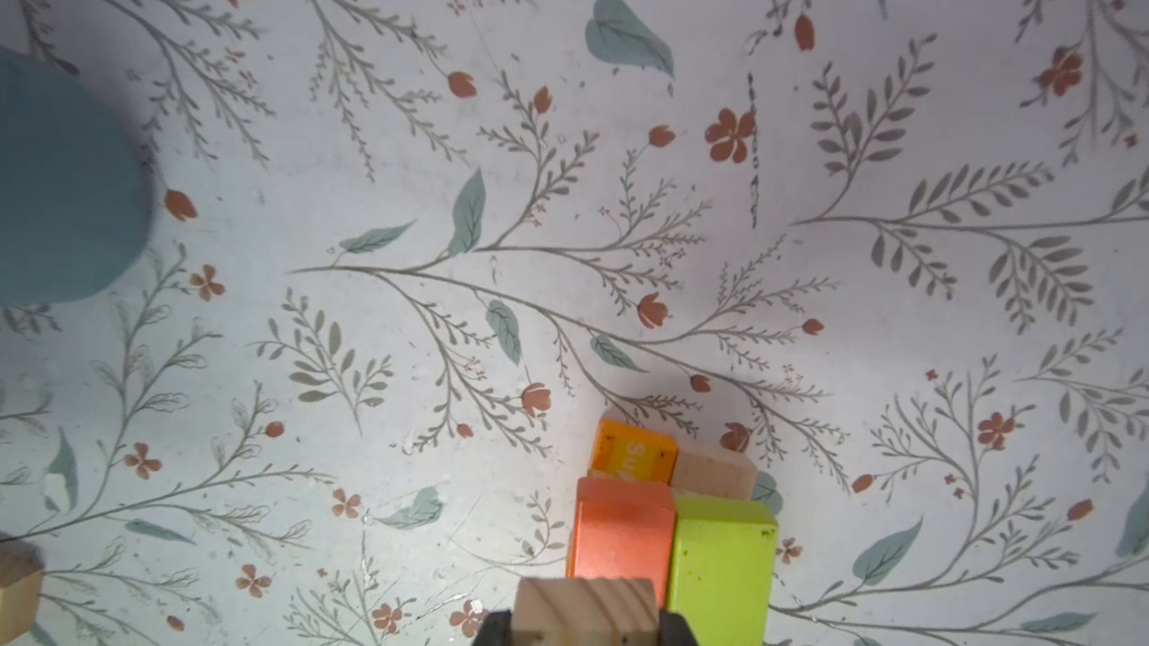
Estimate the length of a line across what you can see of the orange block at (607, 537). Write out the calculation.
Physical size: about 2.9 cm
Edges: (572, 533), (671, 546)
Size in the image = sqrt((671 - 572)^2 + (546 - 533)^2) = 100 px
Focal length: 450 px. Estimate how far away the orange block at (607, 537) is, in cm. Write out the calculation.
Depth = focal length * physical size / size in the image = 450 * 2.9 / 100 = 13.1 cm
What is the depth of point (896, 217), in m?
0.16
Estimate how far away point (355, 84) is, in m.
0.15
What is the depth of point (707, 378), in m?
0.17
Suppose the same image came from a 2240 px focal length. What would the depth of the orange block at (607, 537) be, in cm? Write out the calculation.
Depth = focal length * physical size / size in the image = 2240 * 2.9 / 100 = 65.0 cm
